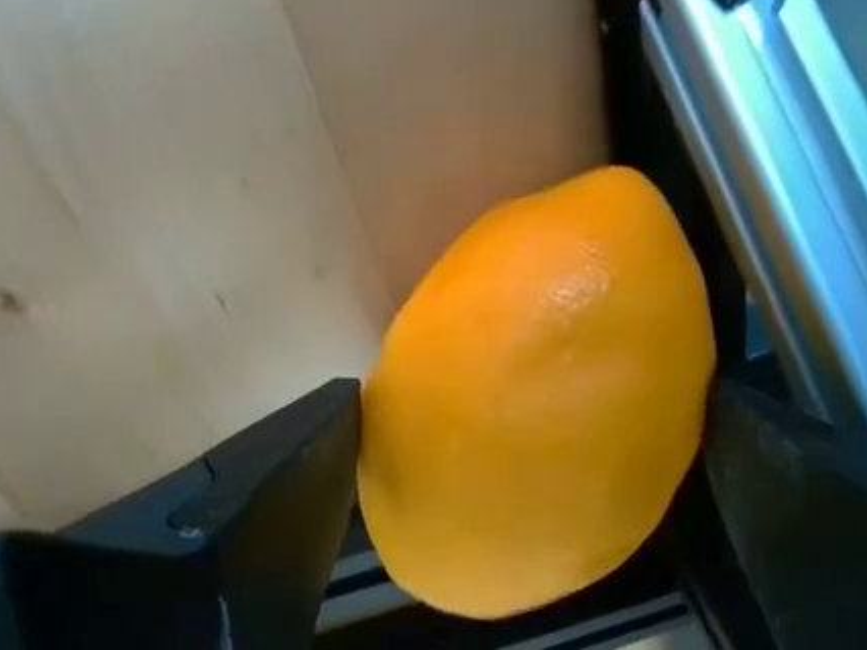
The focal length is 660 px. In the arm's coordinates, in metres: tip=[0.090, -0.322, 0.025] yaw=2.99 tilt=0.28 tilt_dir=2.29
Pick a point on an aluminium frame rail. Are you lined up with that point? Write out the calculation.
Aluminium frame rail: at (813, 223)
Spot straight below the gripper: (512, 405)
Offset right in the image ≈ 0.037 m
Offset up in the image ≈ 0.035 m
Image right, in the arm's axes = (cos(yaw), sin(yaw)) = (cos(2.99), sin(2.99)) = (-0.989, 0.151)
Image up, in the arm's axes = (-sin(yaw), cos(yaw)) = (-0.151, -0.989)
Move = offset right × image right + offset up × image up = 0.037 × (-0.989, 0.151) + 0.035 × (-0.151, -0.989) = (-0.042, -0.029) m
New position = tip + move = (0.090, -0.322) + (-0.042, -0.029) = (0.048, -0.351) m
Length of the move = √((-0.042)² + (-0.029)²) = 0.051 m
Lined up (within 0.02 m)? 0.051 ≥ 0.02, so no
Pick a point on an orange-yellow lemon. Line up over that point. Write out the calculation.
Orange-yellow lemon: at (538, 416)
Spot straight below the gripper: (512, 405)
Offset right in the image ≈ 0.000 m
Offset up in the image ≈ 0.008 m
Image right, in the arm's axes = (cos(yaw), sin(yaw)) = (cos(2.99), sin(2.99)) = (-0.989, 0.151)
Image up, in the arm's axes = (-sin(yaw), cos(yaw)) = (-0.151, -0.989)
Move = offset right × image right + offset up × image up = 0.000 × (-0.989, 0.151) + 0.008 × (-0.151, -0.989) = (-0.001, -0.008) m
New position = tip + move = (0.090, -0.322) + (-0.001, -0.008) = (0.089, -0.330) m
Length of the move = √((-0.001)² + (-0.008)²) = 0.008 m
Already lined up (within 0.02 m)? 0.008 < 0.02, so yes
